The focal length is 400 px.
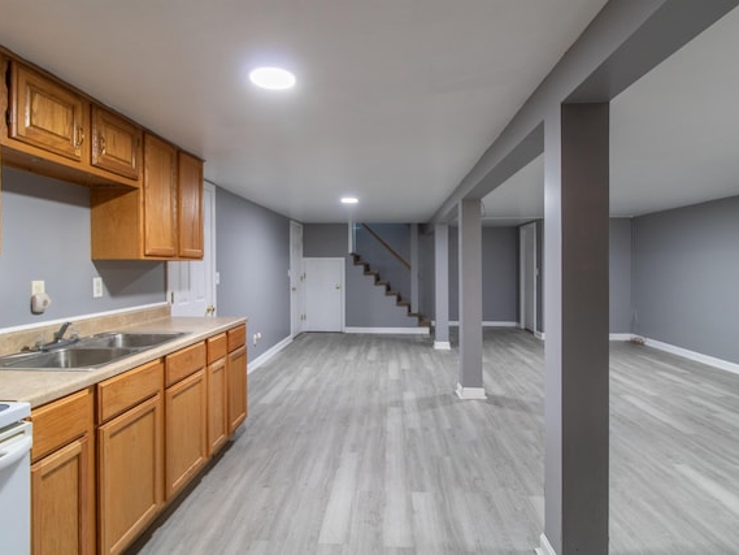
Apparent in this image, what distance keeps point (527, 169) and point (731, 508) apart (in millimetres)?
2725

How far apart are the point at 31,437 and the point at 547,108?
229cm

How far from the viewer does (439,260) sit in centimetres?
628

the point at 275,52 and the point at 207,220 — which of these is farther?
the point at 207,220

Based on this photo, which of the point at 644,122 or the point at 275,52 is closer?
the point at 275,52

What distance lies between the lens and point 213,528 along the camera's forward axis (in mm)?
2033

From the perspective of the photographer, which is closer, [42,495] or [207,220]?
[42,495]

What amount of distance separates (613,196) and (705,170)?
53.4 inches

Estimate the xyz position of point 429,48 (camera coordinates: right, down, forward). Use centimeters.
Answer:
(24, -91, 160)

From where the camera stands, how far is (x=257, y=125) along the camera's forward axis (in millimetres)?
2429

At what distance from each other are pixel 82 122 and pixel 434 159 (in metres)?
2.30

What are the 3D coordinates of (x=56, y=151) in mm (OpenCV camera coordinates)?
(-1432, -576, 1797)

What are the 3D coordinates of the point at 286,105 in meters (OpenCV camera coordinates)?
(-0.45, -0.92, 2.14)

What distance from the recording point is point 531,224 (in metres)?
8.08

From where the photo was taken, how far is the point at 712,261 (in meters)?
5.41

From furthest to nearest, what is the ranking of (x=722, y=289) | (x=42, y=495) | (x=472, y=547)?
(x=722, y=289), (x=472, y=547), (x=42, y=495)

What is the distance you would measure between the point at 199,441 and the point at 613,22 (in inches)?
109

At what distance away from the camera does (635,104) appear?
7.38 feet

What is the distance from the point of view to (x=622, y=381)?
4.71m

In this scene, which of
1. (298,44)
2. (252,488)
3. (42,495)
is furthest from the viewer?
(252,488)

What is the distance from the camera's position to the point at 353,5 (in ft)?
4.35

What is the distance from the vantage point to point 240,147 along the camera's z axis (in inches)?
113

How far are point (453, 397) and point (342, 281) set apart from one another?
4320 millimetres
